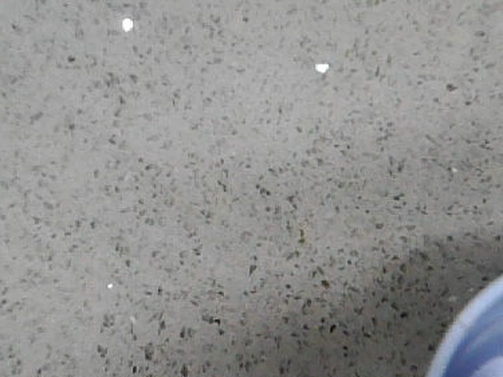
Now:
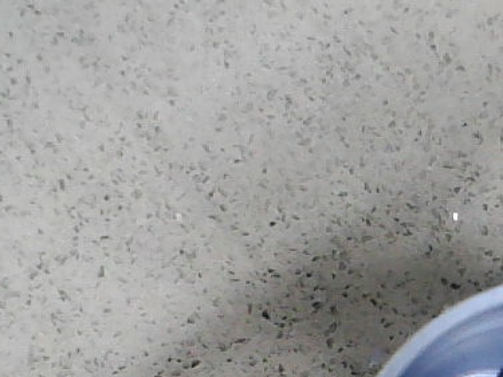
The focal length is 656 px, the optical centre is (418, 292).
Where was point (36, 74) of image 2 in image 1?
out of view
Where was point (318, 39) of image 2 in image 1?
out of view
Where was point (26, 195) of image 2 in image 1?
out of view
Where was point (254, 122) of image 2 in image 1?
out of view
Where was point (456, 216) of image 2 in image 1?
out of view
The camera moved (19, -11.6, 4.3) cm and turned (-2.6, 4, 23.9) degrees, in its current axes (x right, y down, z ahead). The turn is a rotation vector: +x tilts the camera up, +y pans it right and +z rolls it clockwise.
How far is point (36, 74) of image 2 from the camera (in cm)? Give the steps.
In image 1: out of view, so can't triangulate
Depth by eye ≈ 21.8 cm
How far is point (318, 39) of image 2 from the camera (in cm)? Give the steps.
In image 1: out of view, so can't triangulate
Depth by eye ≈ 22.1 cm
